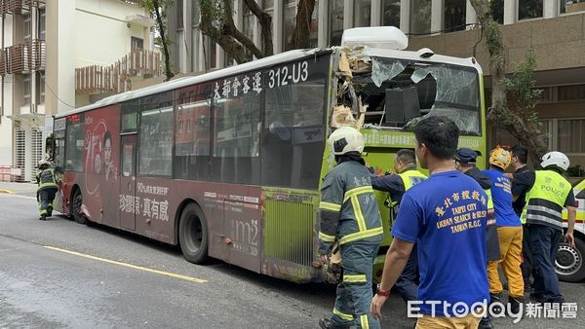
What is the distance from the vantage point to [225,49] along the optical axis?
43.2ft

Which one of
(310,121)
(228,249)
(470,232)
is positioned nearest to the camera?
(470,232)

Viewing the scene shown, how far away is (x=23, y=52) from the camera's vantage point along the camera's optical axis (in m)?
29.0

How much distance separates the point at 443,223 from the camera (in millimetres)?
2699

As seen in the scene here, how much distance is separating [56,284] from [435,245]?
5763 mm

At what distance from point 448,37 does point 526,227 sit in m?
7.66

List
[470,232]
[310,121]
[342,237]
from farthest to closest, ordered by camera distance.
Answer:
[310,121], [342,237], [470,232]

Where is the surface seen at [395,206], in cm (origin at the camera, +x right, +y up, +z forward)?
(113, -47, 568)

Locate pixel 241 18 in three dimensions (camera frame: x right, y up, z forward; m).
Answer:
(-1.87, 5.33, 18.94)

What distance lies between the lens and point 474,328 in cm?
285

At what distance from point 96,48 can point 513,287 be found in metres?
28.1

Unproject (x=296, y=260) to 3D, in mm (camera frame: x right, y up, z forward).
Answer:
(51, -1113, 6000)

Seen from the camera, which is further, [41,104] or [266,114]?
[41,104]

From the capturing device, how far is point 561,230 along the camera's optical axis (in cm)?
614

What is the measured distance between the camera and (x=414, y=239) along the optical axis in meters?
2.76

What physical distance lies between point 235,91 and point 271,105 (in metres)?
0.93

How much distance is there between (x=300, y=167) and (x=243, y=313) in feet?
5.78

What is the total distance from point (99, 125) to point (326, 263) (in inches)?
334

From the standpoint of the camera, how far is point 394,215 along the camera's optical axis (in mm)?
5812

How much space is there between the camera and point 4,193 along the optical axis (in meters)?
23.8

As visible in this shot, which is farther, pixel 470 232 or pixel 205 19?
pixel 205 19

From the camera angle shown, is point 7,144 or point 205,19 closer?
point 205,19

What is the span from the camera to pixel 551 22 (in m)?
11.2
